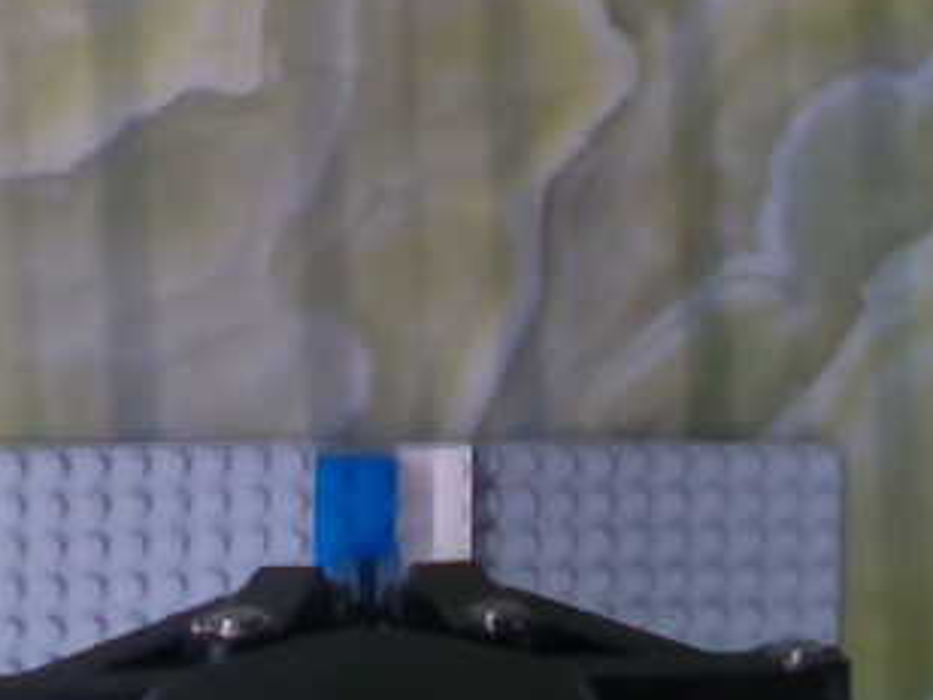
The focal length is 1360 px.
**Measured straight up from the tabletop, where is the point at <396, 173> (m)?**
0.00 m.

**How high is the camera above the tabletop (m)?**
0.28 m.

